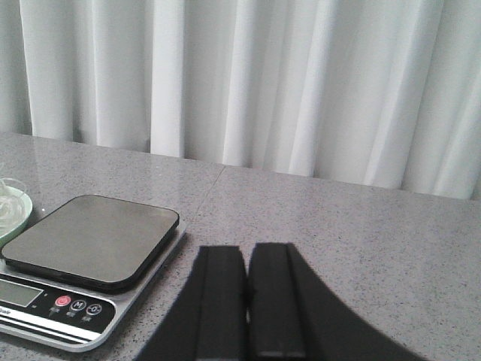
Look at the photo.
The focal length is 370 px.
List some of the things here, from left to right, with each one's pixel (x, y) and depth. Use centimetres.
green bowl: [13, 233]; 41.3 cm
digital kitchen scale: [67, 281]; 33.5 cm
white curtain: [384, 93]; 65.9 cm

